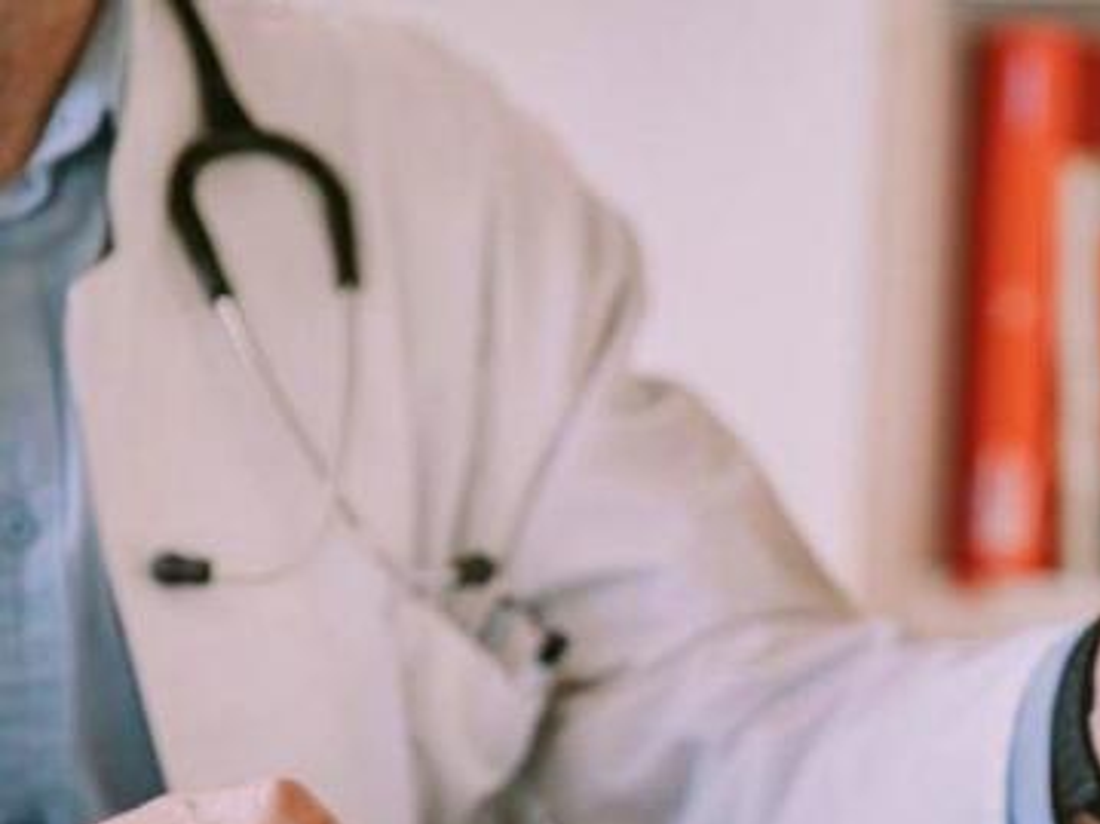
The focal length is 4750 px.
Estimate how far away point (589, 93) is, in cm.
266.1
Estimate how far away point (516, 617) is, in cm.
180.8
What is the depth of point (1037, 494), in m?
2.537
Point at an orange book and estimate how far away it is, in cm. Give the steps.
Location: (1021, 271)
Edges: (985, 577), (1070, 32)
Size in the image = sqrt((1070 - 985)^2 + (577 - 32)^2) = 552 px
True size ≈ 29.4 cm
Depth = focal length * true size / size in the image = 4750 * 29.4 / 552 = 253.0 cm
